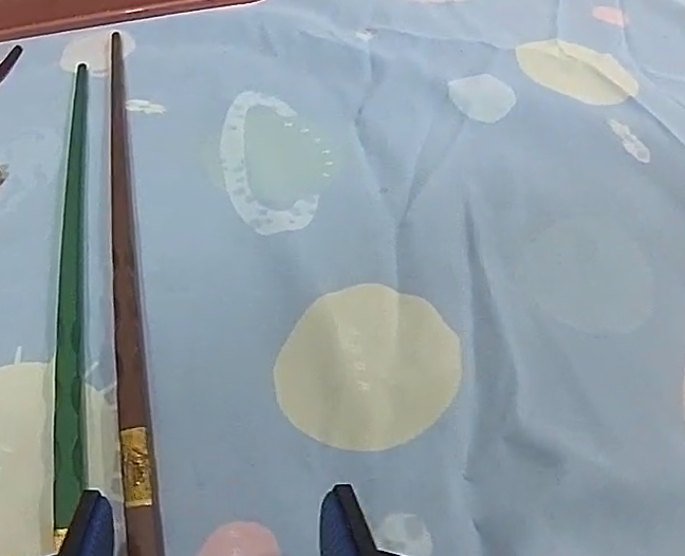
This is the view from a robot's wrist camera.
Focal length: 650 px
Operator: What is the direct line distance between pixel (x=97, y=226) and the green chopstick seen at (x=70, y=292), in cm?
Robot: 2.8 cm
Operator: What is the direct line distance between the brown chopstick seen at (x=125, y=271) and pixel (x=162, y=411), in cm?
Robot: 4.9 cm
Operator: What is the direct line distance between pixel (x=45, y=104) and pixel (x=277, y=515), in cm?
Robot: 19.3 cm
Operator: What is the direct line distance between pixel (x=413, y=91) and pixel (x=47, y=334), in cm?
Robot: 15.2 cm
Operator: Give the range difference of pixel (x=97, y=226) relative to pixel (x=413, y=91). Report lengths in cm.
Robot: -4.2 cm
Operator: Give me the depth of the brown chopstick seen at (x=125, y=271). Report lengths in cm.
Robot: 18.0 cm
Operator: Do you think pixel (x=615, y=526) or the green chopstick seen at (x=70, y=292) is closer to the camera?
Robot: pixel (x=615, y=526)
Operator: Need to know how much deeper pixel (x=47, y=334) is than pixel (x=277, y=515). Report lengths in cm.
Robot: 3.0 cm
